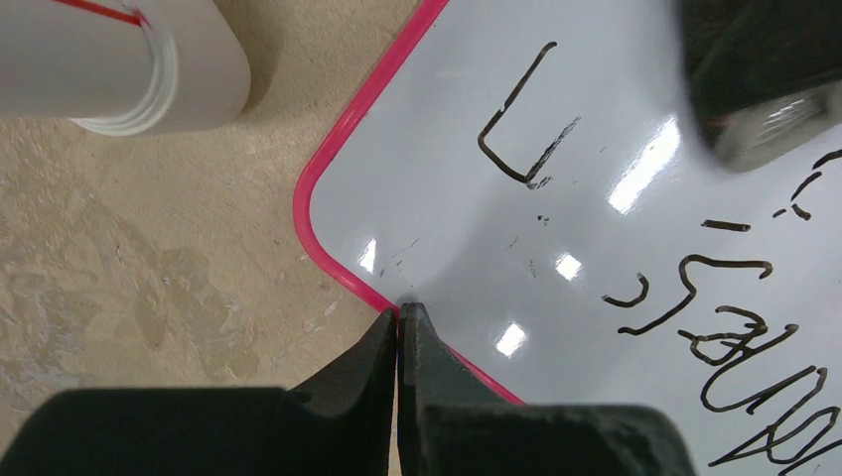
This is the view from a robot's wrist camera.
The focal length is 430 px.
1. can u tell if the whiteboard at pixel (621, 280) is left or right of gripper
Right
